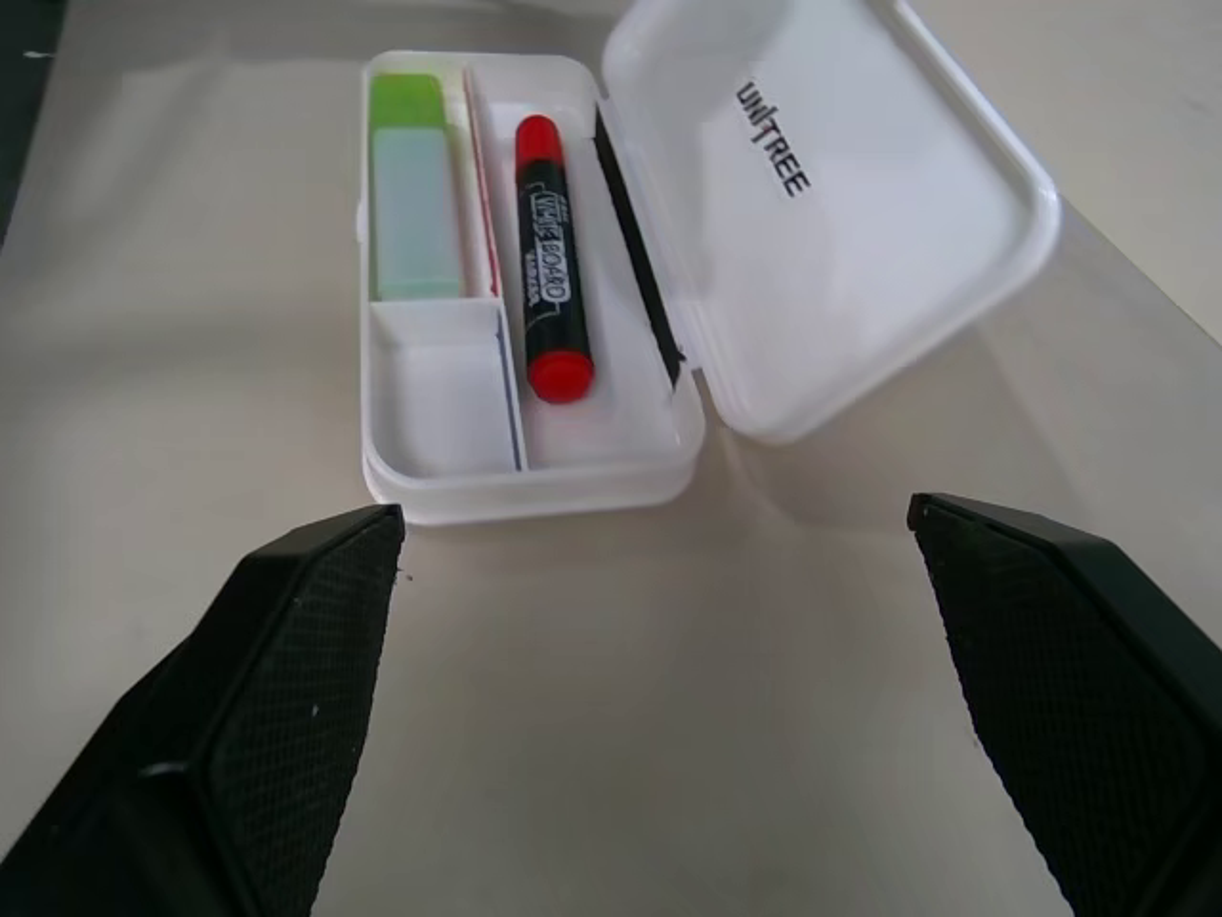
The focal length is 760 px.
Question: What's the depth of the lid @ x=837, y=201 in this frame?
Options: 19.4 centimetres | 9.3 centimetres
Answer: 19.4 centimetres

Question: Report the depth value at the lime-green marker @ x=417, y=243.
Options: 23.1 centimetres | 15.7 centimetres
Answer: 23.1 centimetres

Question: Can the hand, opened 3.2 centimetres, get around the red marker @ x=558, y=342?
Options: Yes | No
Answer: Yes

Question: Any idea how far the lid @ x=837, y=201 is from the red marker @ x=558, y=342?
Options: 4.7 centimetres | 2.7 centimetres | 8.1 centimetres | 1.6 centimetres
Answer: 8.1 centimetres

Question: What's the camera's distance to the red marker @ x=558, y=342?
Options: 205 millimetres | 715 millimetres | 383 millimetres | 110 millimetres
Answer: 205 millimetres

